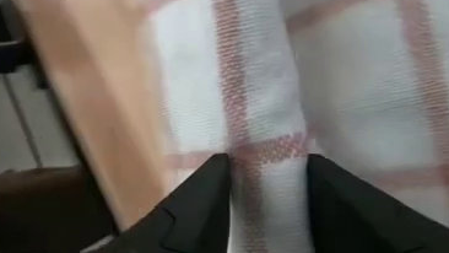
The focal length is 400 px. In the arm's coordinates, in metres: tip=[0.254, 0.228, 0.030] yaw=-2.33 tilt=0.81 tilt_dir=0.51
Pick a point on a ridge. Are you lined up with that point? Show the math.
Ridge: pixel (266, 189)
Spot straight below the gripper: (273, 173)
Gap right in the image ≈ 0.003 m
Gap up in the image ≈ -0.001 m
Image right, in the arm's axes = (cos(yaw), sin(yaw)) = (cos(-2.33), sin(-2.33)) = (-0.688, -0.725)
Image up, in the arm's axes = (-sin(yaw), cos(yaw)) = (0.725, -0.688)
Move = gap right × image right + gap up × image up = 0.003 × (-0.688, -0.725) + (-0.001) × (0.725, -0.688) = (-0.003, -0.001) m
New position = tip + move = (0.254, 0.228) + (-0.003, -0.001) = (0.251, 0.227) m
Distance to move = √((-0.003)² + (-0.001)²) = 0.003 m
Lined up (within 0.02 m)? 0.003 < 0.02, so yes
